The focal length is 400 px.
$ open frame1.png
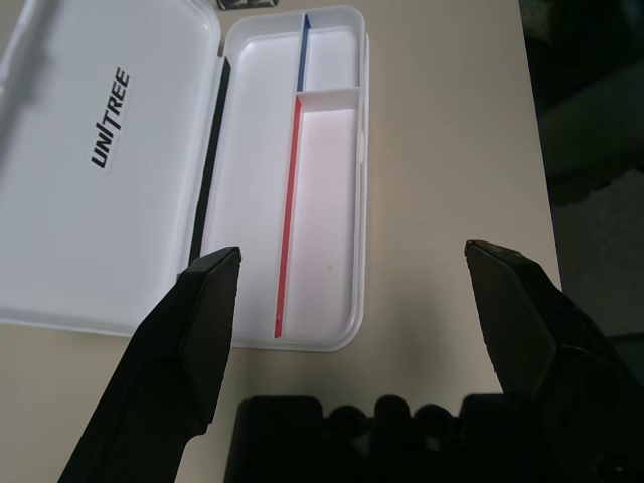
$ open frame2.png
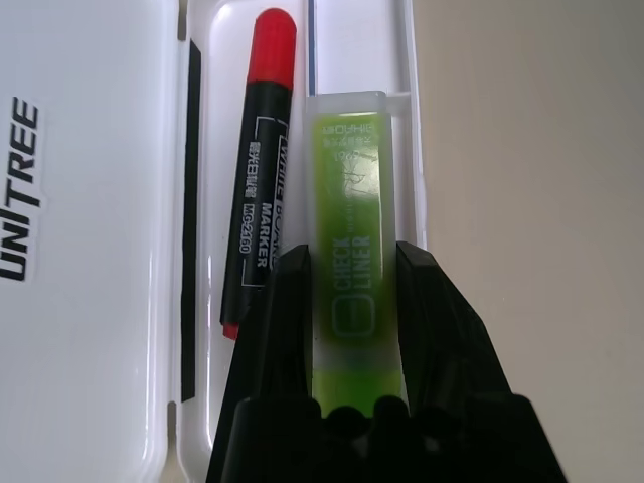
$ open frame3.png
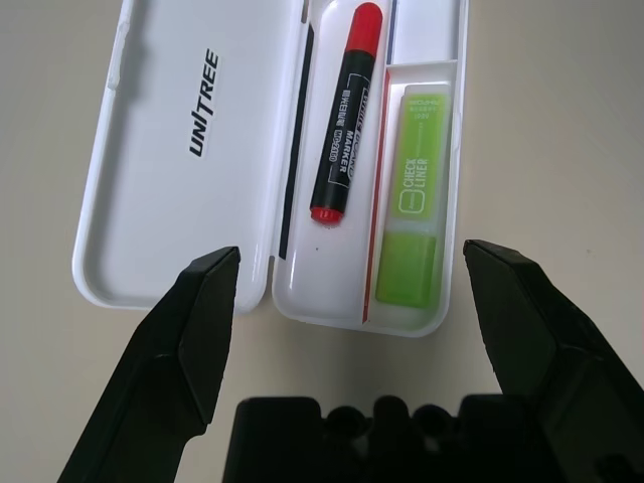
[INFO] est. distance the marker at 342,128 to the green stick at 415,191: 1.9 inches
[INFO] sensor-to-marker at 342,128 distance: 7.9 inches
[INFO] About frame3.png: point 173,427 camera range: 3.2 inches
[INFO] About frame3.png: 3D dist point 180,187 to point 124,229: 1.2 inches
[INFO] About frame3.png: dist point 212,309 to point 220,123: 4.7 inches
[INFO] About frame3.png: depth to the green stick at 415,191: 7.4 inches
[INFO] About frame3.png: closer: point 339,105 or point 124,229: point 124,229
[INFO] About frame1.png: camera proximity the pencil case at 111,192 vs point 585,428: point 585,428
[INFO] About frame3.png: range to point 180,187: 7.0 inches
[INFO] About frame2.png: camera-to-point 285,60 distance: 5.9 inches
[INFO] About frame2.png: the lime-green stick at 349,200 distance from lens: 4.1 inches
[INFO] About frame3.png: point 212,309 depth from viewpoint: 3.9 inches
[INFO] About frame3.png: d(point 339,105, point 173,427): 6.7 inches
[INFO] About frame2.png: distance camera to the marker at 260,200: 5.4 inches
